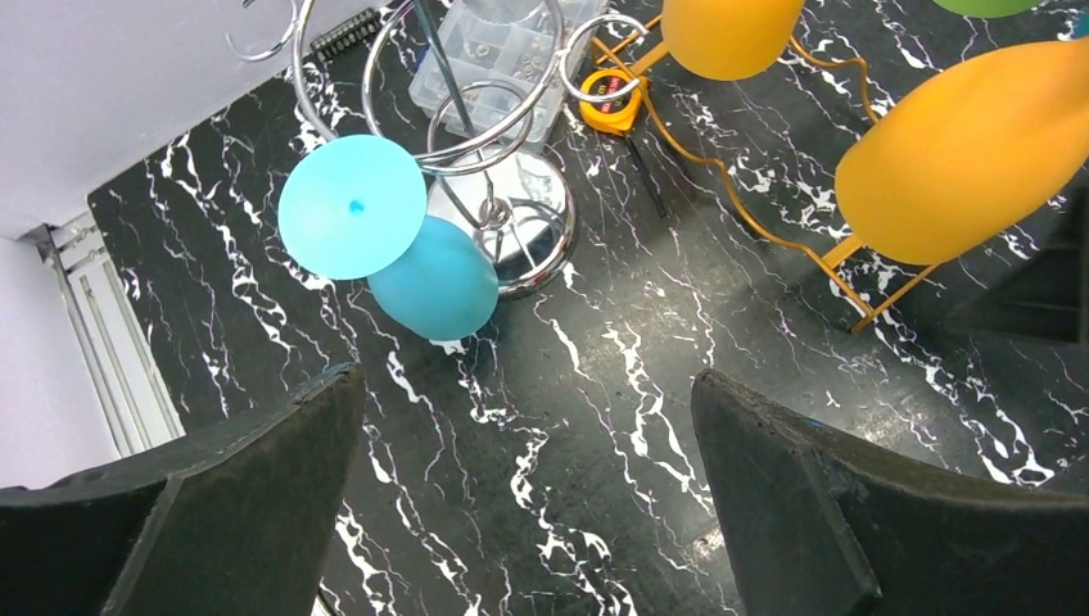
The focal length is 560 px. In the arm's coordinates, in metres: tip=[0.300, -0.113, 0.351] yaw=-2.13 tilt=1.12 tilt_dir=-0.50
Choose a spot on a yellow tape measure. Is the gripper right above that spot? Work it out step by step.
Yellow tape measure: at (610, 116)
Going straight down, the gripper lands at: (575, 426)
Error right in the image ≈ 0.037 m
Error up in the image ≈ 0.276 m
Image right, in the arm's axes = (cos(yaw), sin(yaw)) = (cos(-2.13), sin(-2.13)) = (-0.531, -0.848)
Image up, in the arm's axes = (-sin(yaw), cos(yaw)) = (0.848, -0.531)
Move = error right × image right + error up × image up = 0.037 × (-0.531, -0.848) + 0.276 × (0.848, -0.531) = (0.214, -0.178) m
Goal = tip + move = (0.300, -0.113) + (0.214, -0.178) = (0.514, -0.291) m
Length of the move = √(0.214² + (-0.178)²) = 0.278 m
Lined up (within 0.02 m)? 0.278 ≥ 0.02, so no
